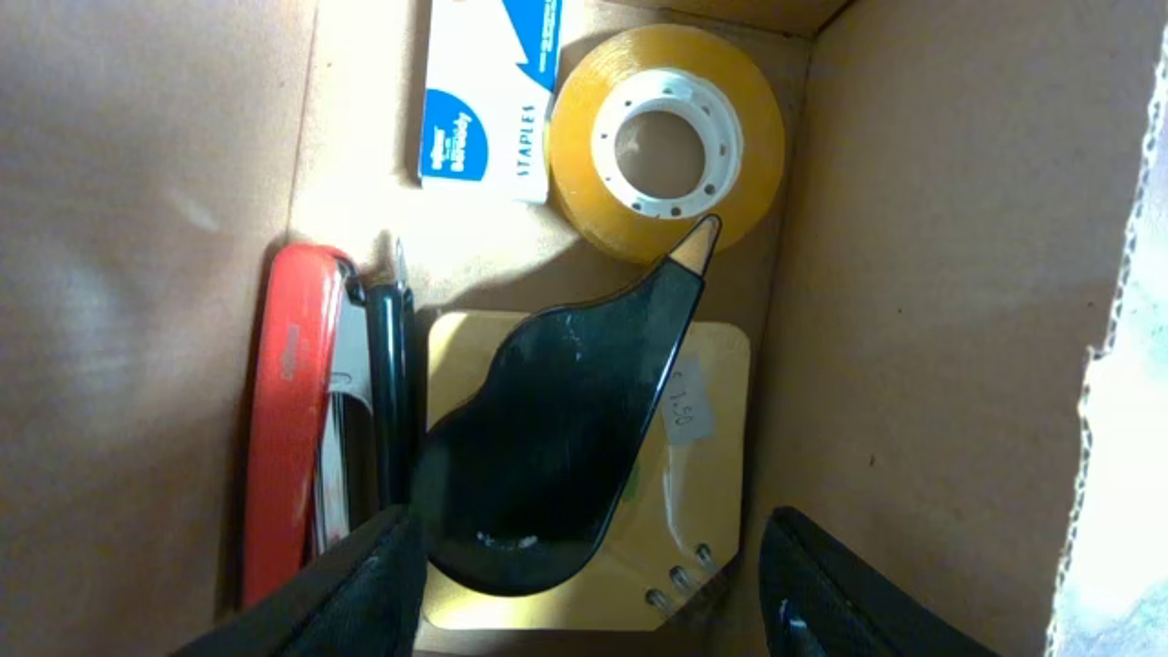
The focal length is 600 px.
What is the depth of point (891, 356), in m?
0.100
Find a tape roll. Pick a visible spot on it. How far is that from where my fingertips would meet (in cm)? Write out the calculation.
Where the fingertips would meet: pixel (583, 539), depth ≈ 9.5 cm
Tape roll: pixel (663, 70), depth ≈ 13.8 cm
Ahead = object depth - fingertip depth = 13.8 - 9.5 = 4.3 cm
Right of the fingertips ≈ 1.8 cm
Down from the fingertips ≈ -9.4 cm
Total distance = √(ahead² + right² + down²) = √(4.3² + 1.8² + (-9.4)²) = 10.5 cm
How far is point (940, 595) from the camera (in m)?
0.081
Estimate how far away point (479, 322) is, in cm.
14.4
